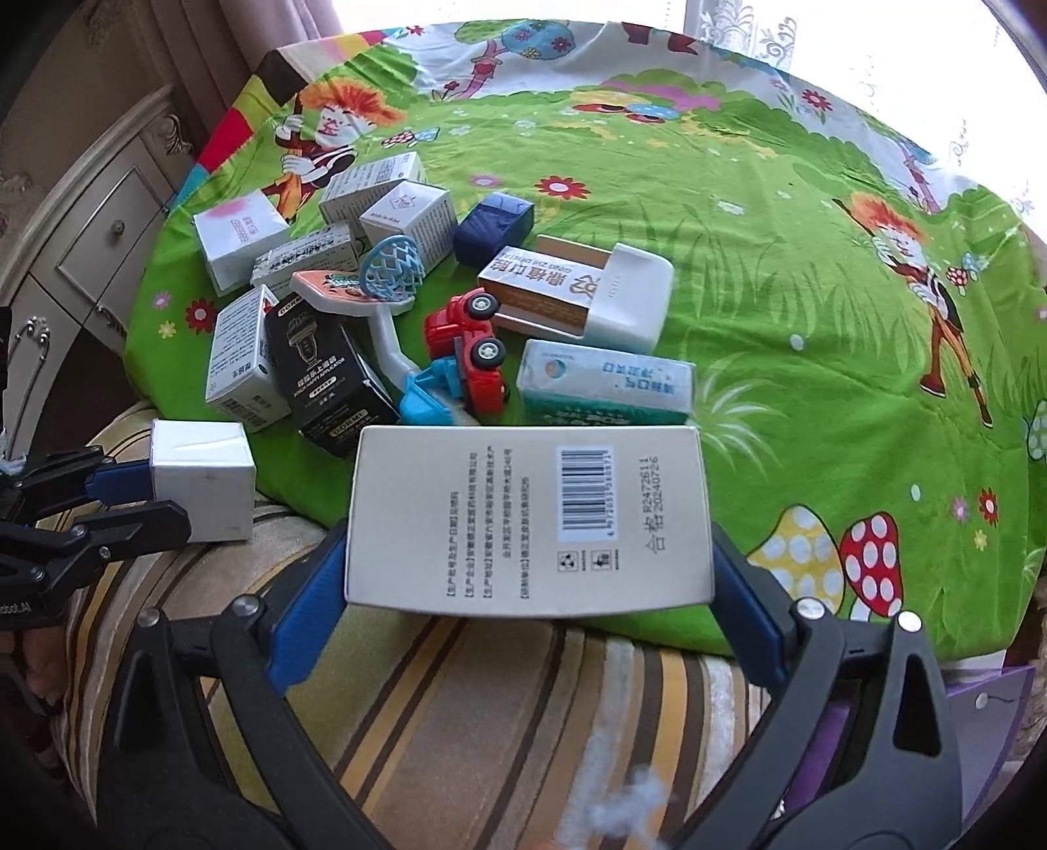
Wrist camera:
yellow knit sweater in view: No
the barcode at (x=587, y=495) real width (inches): 0.6
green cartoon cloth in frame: Yes
